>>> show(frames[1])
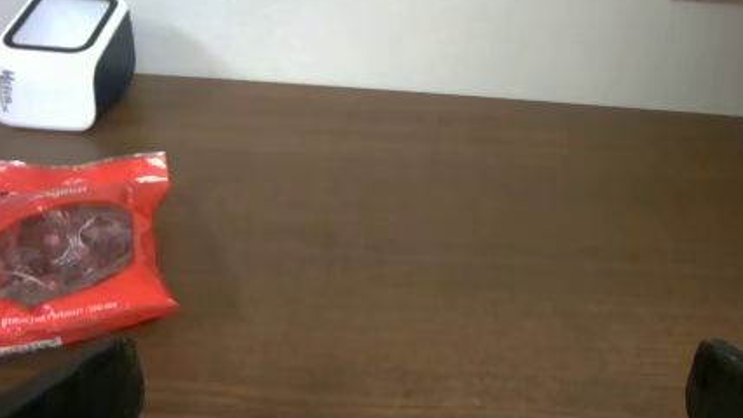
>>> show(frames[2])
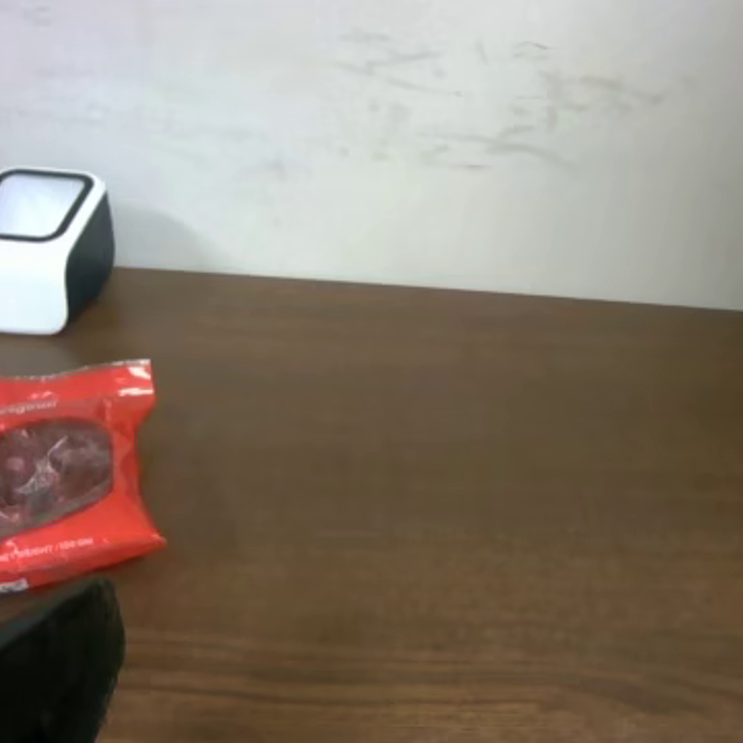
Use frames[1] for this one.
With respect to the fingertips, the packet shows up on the left side of the frame.
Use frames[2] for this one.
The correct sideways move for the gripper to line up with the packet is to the left.
